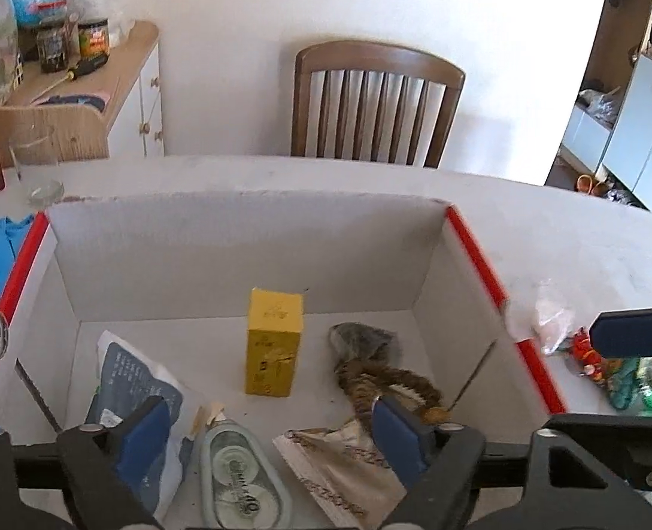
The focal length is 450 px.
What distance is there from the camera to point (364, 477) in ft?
0.749

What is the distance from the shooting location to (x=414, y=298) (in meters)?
0.360

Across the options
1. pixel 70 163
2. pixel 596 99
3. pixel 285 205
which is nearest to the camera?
pixel 285 205

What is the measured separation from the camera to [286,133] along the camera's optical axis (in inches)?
47.14

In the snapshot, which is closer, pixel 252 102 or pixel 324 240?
pixel 324 240

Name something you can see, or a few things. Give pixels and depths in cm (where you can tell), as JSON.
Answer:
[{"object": "glass", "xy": [35, 167]}, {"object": "clear correction-tape case", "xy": [244, 482]}, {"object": "blue-and-white pouch", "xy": [133, 377], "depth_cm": 22.6}, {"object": "silver packet", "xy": [343, 473], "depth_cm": 23.4}, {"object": "wooden chair", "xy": [376, 102], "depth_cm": 112.3}, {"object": "brown beaded bracelet", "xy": [388, 383]}]

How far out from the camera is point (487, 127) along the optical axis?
51.26 inches

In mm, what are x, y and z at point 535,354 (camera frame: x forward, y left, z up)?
(217, -112, -45)

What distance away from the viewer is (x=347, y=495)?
0.230m

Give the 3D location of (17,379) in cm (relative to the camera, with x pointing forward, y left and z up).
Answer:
(18.5, 15.7, -5.7)

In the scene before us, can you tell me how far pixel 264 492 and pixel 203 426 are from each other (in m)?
0.058

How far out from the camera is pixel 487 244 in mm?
470

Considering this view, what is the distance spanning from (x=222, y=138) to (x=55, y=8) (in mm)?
573

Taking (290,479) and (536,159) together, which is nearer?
(290,479)

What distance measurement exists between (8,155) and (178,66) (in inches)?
25.89

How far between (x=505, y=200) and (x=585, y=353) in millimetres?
257

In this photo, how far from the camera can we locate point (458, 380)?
290 millimetres

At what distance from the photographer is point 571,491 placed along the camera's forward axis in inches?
2.52
